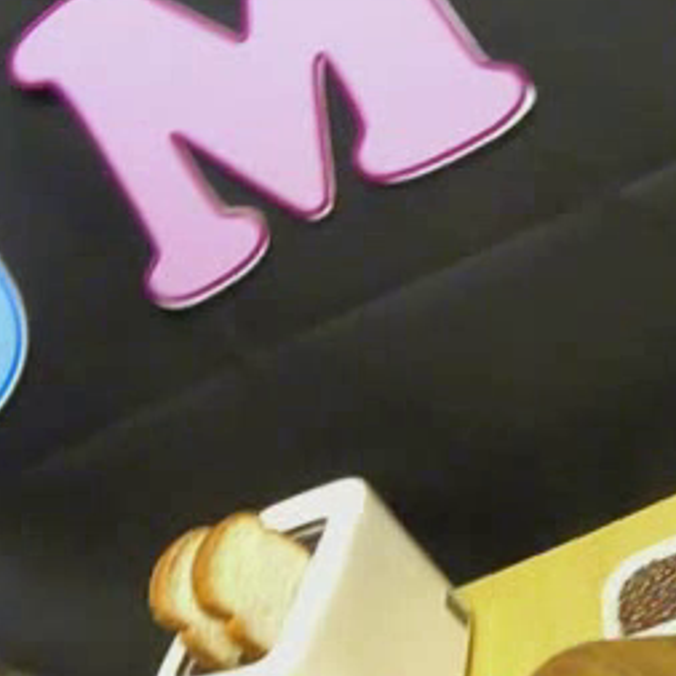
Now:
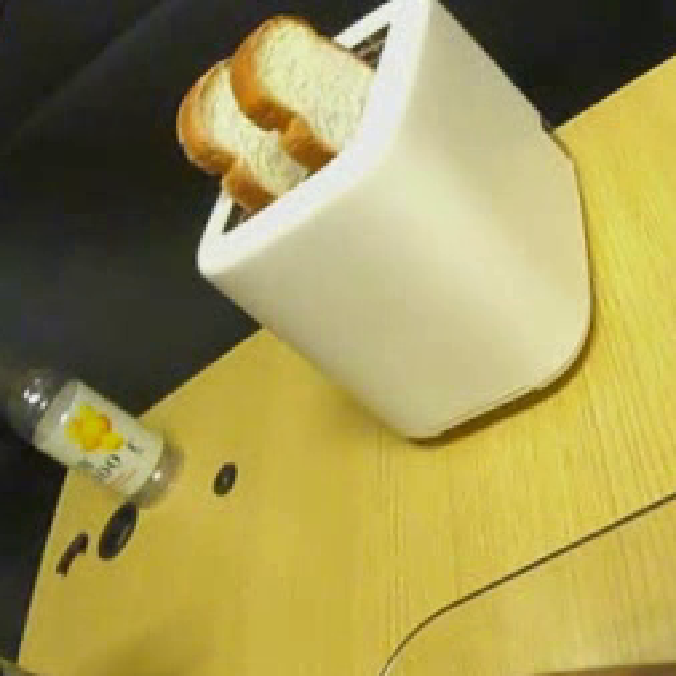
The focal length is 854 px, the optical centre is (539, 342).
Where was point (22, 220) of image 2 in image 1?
[20, 539]
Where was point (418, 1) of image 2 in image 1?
[354, 491]
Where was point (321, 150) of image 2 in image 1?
[253, 644]
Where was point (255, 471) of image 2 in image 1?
out of view
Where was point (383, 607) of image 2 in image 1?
out of view
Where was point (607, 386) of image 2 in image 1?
out of view
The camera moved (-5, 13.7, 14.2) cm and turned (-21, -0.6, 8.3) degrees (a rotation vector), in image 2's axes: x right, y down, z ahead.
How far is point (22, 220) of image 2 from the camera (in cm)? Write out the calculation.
Match in image 1: (20, 539)
Lens distortion: too large to triangulate
Estimated depth ≈ 62.1 cm
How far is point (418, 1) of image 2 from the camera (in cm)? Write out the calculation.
Match in image 1: (354, 491)
Lens distortion: too large to triangulate
Estimated depth ≈ 43.0 cm
